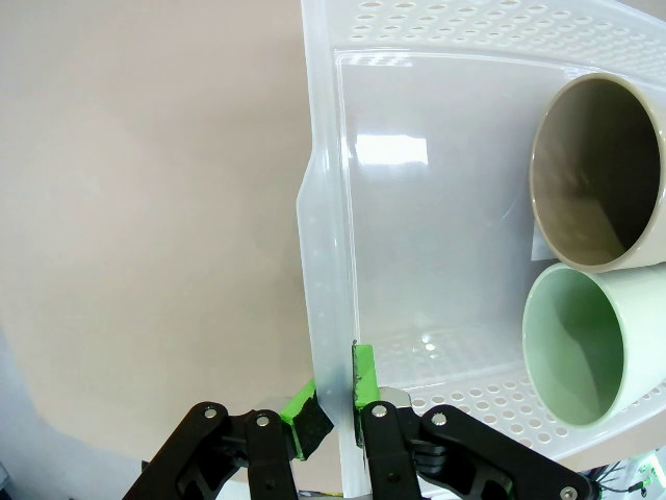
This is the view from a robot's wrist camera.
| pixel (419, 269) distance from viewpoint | 9.2 inches. |
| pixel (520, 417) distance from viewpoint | 7.5 inches. |
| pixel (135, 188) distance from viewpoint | 9.4 inches. |
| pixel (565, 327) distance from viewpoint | 7.1 inches. |
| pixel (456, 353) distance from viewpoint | 9.7 inches. |
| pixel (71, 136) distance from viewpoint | 9.1 inches. |
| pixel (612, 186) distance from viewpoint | 7.1 inches. |
